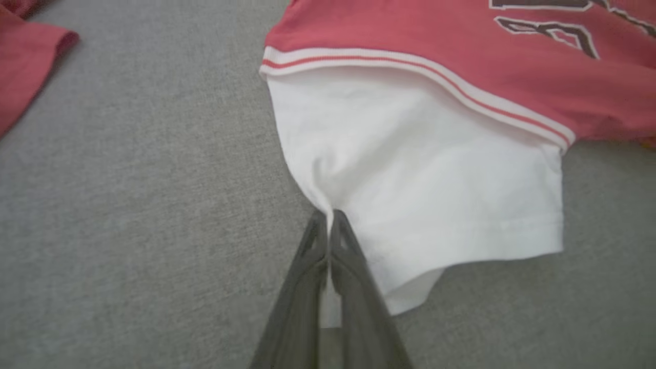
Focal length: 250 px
Need depth of the surface at (x=185, y=87) from the camera. I need it in meters. 0.120
What is the Euclidean distance between the surface at (x=498, y=123) and the surface at (x=76, y=191) in meters? 0.188
The surface at (x=528, y=19) is how far from the camera in meters? 0.152
Work out how far the surface at (x=76, y=191) is from the camera's viewpoint. I need it in meters. 0.095
Need depth of the surface at (x=498, y=123) from the camera. I need it in meters. 0.120
What's the length of the vector from the surface at (x=144, y=119) to the surface at (x=185, y=87) in meters? 0.025
